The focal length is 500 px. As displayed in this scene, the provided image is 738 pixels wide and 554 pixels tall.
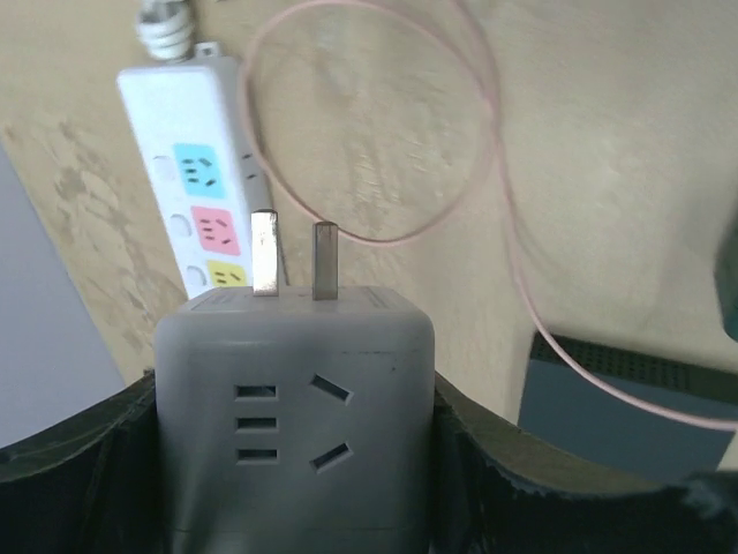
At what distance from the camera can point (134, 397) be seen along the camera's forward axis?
0.10 m

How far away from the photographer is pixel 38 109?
384mm

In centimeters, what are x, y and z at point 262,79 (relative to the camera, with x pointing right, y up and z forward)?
(-6.2, 11.5, 28.5)

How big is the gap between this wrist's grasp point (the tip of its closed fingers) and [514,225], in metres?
0.16

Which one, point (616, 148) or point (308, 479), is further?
point (616, 148)

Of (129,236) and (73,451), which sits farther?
(129,236)

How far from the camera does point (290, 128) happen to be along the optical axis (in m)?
0.29

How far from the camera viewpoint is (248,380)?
0.09 metres

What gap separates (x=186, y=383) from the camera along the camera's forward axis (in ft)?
0.29

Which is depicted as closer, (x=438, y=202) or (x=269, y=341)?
(x=269, y=341)

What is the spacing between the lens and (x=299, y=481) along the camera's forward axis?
0.300 feet

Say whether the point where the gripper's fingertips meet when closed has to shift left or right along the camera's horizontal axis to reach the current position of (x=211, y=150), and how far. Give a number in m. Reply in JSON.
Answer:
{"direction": "left", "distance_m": 0.074}

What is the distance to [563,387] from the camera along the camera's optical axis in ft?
0.92

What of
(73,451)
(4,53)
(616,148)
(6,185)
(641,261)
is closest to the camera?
(73,451)

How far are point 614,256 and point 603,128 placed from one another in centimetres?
6.5

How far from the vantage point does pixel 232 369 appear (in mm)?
89

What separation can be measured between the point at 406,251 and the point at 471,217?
0.05 metres

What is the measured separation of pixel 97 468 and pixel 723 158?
9.82 inches

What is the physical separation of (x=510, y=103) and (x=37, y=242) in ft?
1.52

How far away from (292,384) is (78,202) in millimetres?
427

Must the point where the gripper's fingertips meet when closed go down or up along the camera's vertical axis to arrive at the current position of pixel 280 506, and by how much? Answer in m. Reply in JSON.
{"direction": "down", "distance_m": 0.018}

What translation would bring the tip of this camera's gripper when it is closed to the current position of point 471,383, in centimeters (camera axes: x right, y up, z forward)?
(8.8, -4.7, 19.6)

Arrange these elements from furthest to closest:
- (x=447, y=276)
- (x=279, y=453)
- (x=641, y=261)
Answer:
(x=447, y=276) → (x=641, y=261) → (x=279, y=453)

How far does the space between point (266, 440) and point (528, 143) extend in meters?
0.20

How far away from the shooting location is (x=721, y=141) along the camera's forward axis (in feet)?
0.70

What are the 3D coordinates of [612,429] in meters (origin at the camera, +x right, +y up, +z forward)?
(0.133, -0.084, 0.281)

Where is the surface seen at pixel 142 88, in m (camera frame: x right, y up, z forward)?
(-0.135, 0.113, 0.285)
